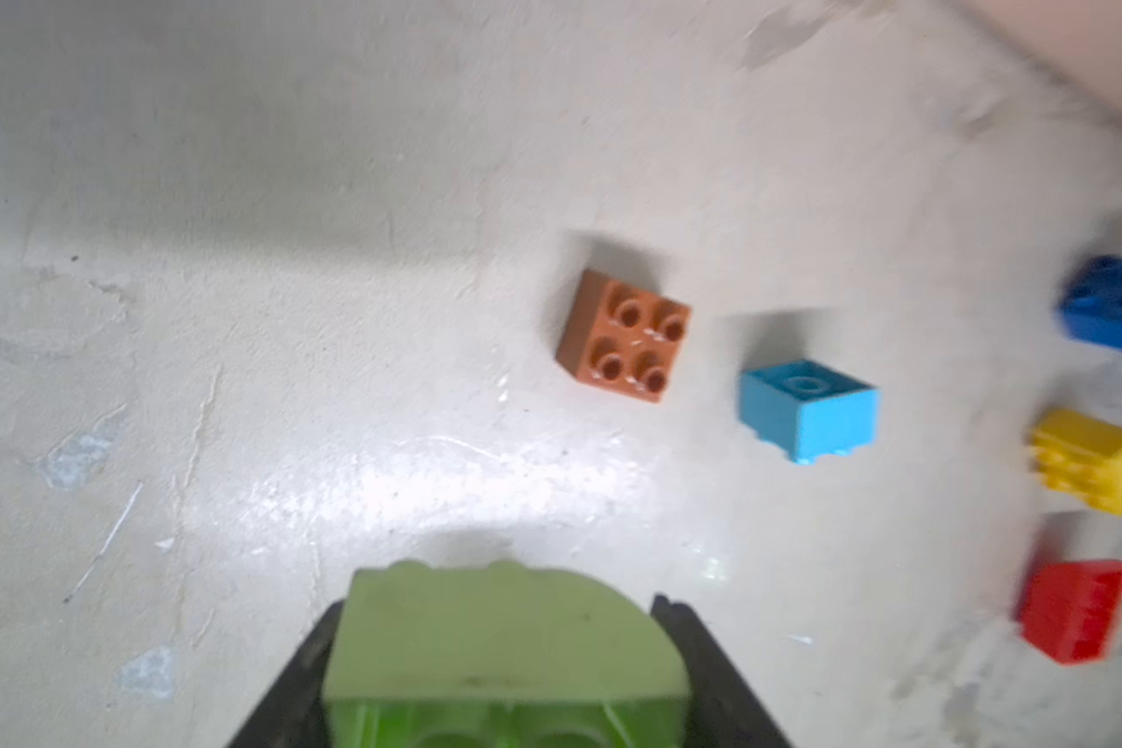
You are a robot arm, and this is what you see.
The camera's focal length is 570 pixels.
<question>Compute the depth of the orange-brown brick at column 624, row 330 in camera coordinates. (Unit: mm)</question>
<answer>about 170 millimetres</answer>
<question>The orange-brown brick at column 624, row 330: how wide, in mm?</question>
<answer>about 35 millimetres</answer>
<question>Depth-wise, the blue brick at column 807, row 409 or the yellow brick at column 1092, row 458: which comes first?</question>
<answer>the blue brick</answer>
